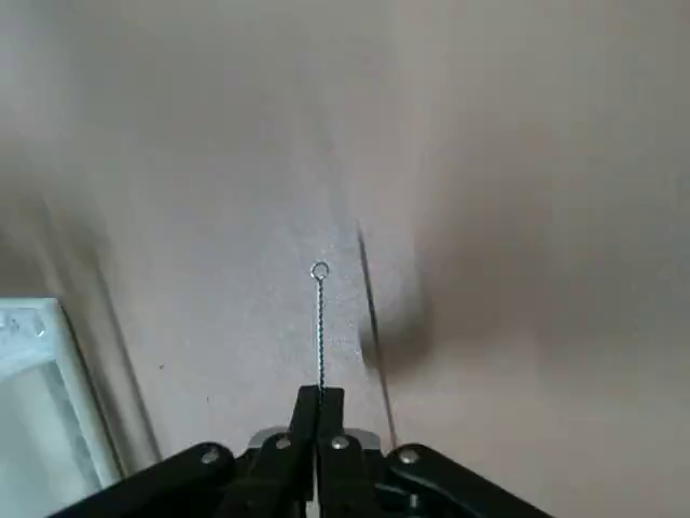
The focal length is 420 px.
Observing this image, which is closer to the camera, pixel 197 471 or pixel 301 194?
pixel 197 471

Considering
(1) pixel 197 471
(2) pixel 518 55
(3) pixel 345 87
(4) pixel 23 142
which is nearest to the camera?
(1) pixel 197 471

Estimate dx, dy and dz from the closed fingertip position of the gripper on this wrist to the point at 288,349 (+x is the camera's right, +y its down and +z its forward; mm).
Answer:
(-18, -15, 33)

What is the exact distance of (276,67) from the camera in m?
0.152

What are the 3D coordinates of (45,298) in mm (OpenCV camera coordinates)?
(-180, 22, 247)

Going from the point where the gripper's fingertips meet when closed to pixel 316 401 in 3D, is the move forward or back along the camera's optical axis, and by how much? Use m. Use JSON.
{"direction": "back", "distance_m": 0.018}

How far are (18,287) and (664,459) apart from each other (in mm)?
348

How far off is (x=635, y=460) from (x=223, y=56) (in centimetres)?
20.6

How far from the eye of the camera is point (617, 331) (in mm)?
130

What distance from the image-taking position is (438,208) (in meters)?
0.142

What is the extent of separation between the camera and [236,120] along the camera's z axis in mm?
166

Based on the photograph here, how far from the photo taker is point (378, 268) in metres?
0.158

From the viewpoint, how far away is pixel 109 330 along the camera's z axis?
24.1cm

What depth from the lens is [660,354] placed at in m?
0.127

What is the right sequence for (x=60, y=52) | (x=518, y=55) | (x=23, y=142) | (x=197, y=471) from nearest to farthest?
(x=197, y=471)
(x=518, y=55)
(x=60, y=52)
(x=23, y=142)

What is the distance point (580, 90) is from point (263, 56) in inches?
4.20

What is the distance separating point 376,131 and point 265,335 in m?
0.104

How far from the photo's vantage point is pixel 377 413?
178 mm

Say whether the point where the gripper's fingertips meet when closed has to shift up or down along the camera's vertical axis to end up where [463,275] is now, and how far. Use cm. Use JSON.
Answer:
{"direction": "up", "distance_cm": 4.9}

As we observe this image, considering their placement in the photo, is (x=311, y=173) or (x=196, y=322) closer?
(x=311, y=173)

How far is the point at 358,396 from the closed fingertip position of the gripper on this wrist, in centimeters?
2.8

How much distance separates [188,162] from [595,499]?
0.679 feet

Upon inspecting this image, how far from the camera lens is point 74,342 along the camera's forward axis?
25.7 cm

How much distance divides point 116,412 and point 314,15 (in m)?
0.256

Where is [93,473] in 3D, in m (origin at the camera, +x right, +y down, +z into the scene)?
(-0.166, 0.139, 0.272)

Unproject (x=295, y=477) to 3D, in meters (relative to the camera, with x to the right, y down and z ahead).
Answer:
(-0.012, 0.051, 0.098)

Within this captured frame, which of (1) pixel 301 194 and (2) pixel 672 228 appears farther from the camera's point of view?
(1) pixel 301 194
